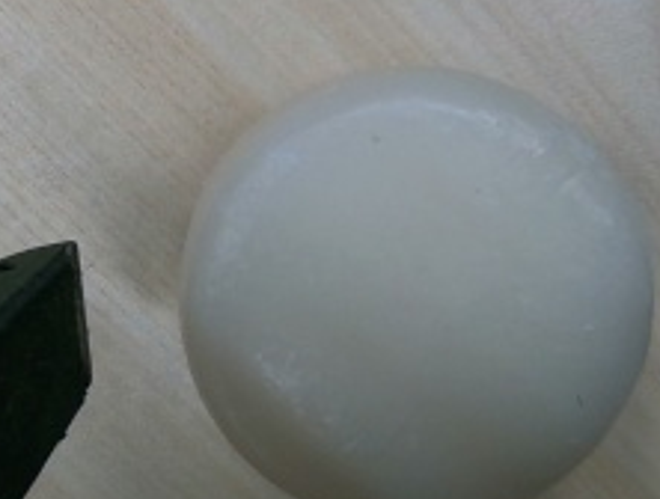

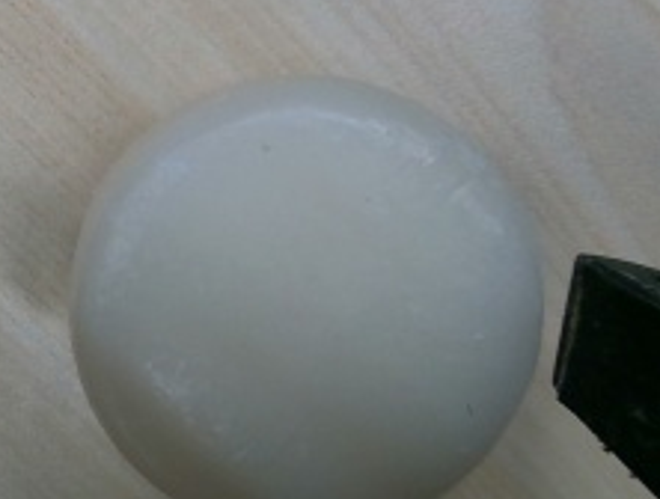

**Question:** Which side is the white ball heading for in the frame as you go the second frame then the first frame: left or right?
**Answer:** right

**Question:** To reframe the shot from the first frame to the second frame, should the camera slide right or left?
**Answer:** right

